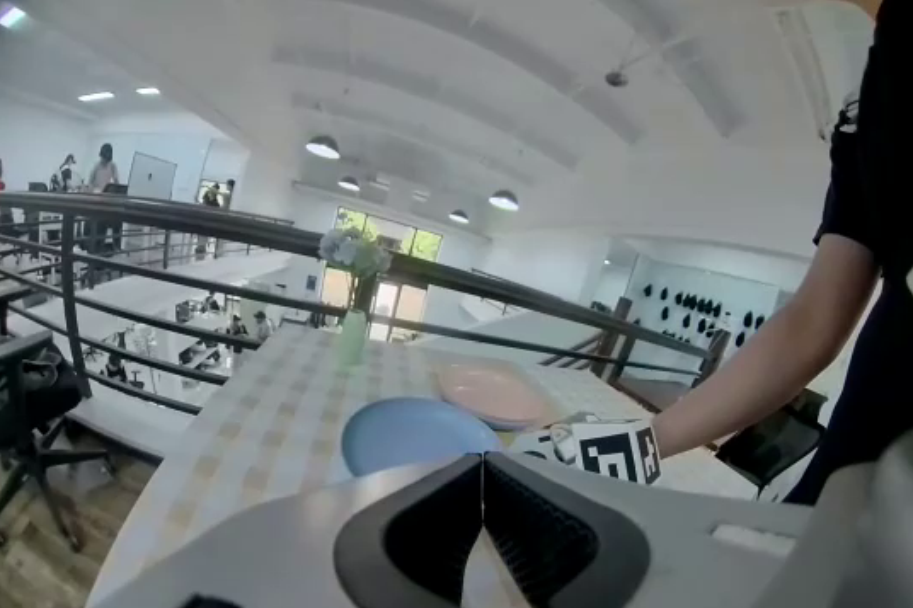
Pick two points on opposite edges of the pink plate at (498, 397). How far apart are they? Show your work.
Real span ≈ 26.1 cm
Edge pixels: (445, 366), (538, 420)
Apparent span = sqrt((538 - 445)^2 + (420 - 366)^2) = 108 px
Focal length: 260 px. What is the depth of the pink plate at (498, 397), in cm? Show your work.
Depth = focal length * real span / apparent span = 260 * 26.1 / 108 = 62.8 cm
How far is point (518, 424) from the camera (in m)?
0.495
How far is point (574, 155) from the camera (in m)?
3.713
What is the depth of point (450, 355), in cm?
83.2
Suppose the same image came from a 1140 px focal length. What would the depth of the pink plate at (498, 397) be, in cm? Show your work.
Depth = focal length * real span / apparent span = 1140 * 26.1 / 108 = 275.5 cm
